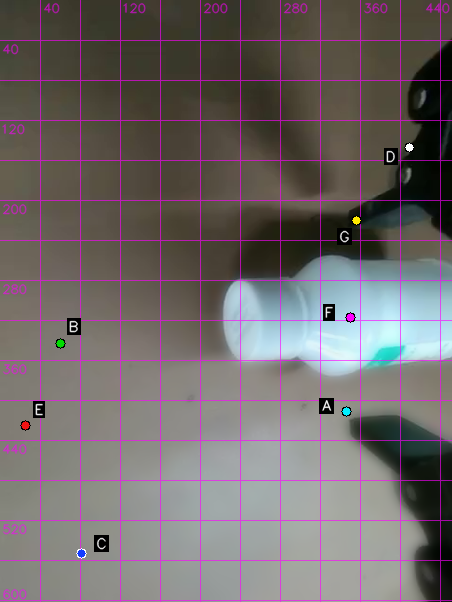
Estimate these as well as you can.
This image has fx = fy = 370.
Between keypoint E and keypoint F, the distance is 11.4 cm.
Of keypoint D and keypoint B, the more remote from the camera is keypoint B.
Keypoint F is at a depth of 12.3 cm.
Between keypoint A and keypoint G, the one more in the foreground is keypoint G.
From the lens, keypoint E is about 12.1 cm away.
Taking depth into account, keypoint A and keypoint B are 13.4 cm apart.
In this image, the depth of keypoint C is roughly 13.4 cm.
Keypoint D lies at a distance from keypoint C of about 17.2 cm.
